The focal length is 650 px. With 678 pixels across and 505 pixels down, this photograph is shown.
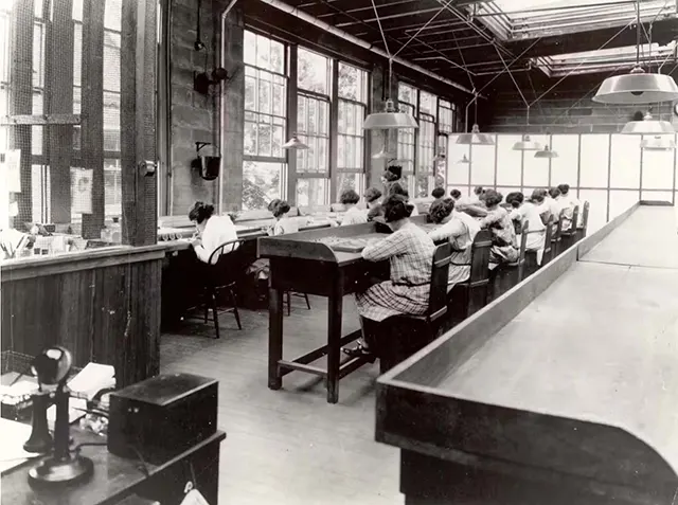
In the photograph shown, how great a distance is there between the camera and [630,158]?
12.3 m

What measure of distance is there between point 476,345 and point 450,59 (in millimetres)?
10093

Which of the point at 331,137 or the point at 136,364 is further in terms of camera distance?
the point at 331,137

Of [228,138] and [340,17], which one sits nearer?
[228,138]

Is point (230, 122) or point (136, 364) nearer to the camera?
point (136, 364)

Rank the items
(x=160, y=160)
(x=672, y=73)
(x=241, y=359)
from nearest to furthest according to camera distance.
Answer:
(x=241, y=359)
(x=160, y=160)
(x=672, y=73)

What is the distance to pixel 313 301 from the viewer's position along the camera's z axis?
637 cm

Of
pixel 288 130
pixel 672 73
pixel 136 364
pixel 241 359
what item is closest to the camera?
pixel 136 364

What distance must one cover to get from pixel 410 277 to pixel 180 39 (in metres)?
3.93

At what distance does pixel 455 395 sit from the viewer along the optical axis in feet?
3.62

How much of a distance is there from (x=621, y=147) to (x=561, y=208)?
4.65 meters

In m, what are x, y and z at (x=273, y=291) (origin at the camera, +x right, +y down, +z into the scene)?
(-0.38, 0.23, 3.75)

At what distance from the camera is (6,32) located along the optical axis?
147 inches

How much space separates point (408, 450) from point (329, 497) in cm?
144

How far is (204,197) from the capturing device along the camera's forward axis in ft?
22.1

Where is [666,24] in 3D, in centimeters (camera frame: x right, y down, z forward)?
(442, -307, 874)

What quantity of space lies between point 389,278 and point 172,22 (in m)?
3.73

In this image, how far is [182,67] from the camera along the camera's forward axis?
6.33 m

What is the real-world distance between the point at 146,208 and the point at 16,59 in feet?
4.24

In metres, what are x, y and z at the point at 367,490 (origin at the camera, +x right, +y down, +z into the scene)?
(0.11, 0.94, 2.56)

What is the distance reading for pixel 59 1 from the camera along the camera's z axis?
366 centimetres

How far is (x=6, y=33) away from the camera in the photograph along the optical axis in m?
3.74

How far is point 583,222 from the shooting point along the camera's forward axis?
8.85 meters
